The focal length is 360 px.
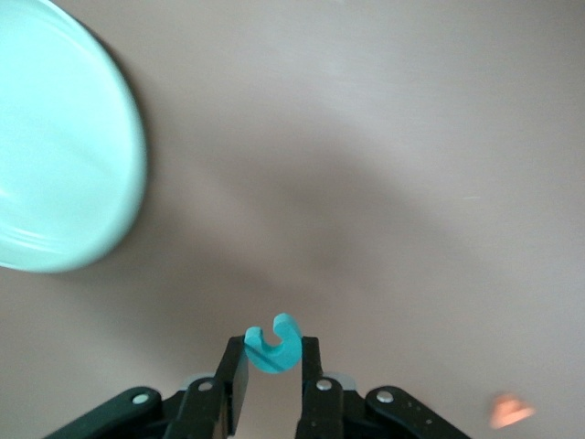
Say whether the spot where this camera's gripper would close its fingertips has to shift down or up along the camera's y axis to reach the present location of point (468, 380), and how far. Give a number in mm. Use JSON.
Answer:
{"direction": "down", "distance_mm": 67}

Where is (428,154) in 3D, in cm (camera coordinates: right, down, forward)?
(9.2, -4.8, 24.4)

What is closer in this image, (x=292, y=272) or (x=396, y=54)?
(x=396, y=54)

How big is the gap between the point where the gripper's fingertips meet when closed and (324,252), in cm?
12.0

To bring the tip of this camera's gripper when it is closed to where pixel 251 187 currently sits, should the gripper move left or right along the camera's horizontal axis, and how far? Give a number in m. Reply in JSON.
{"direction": "left", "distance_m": 0.022}

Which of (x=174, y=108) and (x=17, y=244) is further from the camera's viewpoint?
(x=17, y=244)

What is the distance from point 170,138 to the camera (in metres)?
0.259

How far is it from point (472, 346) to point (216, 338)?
21.1cm

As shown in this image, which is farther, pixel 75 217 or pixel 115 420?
pixel 75 217

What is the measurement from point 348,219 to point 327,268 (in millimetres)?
43

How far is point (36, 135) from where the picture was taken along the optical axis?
0.262m

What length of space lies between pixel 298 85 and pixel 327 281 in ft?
0.480

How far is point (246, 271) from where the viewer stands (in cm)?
28.3

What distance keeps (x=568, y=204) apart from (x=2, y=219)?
16.76 inches

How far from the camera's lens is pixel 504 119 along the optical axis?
0.764 feet

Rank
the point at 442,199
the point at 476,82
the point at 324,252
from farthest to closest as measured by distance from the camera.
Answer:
the point at 324,252 > the point at 442,199 > the point at 476,82

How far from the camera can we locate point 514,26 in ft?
0.715

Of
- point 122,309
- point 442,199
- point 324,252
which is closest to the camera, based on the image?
point 442,199

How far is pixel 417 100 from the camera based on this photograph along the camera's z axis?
9.26 inches

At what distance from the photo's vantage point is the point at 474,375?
0.948ft

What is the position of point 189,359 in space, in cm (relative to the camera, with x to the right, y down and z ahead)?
(-9.4, 12.1, 31.3)

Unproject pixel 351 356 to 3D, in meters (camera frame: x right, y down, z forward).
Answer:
(0.047, 0.111, 0.296)

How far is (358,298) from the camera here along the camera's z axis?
28.0 cm

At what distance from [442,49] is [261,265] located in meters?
0.197

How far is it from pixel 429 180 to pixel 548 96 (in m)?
0.089

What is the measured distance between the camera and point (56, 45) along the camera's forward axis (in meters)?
0.239

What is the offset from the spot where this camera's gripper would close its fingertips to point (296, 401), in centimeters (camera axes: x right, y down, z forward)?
(1.1, 9.7, 15.0)
